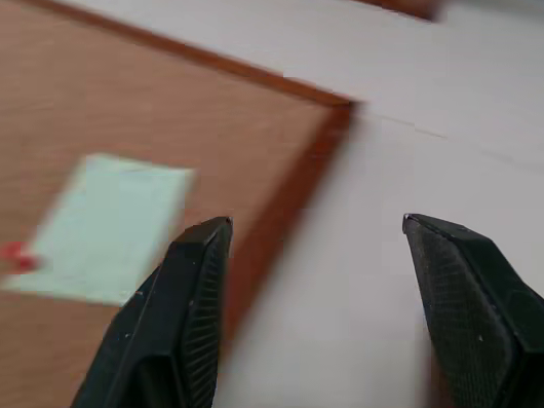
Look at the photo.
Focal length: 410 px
**Question:** Guess how far the spot at pixel (127,169) is from the lens. Report lengths in cm. Answer in JSON.
**Answer:** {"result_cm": 20.3}

**Question:** Guess how far the spot at pixel (163,138) is from the lens. Report lengths in cm. Answer in JSON.
**Answer:** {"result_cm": 22.3}

**Question:** Guess how far the spot at pixel (264,91) is from the lens. Report lengths in cm. Answer in JSON.
**Answer:** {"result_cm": 26.6}

**Question:** Guess how far the spot at pixel (11,252) is from the lens. Report lengths in cm. Answer in JSON.
**Answer:** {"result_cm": 16.3}

**Question:** Guess how far the spot at pixel (245,233) is from the lens. Report lengths in cm. Answer in JSON.
**Answer:** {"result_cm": 18.3}

**Question:** Guess how far the spot at pixel (500,359) is from the lens. Report lengths in cm. Answer in JSON.
**Answer:** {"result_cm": 6.1}

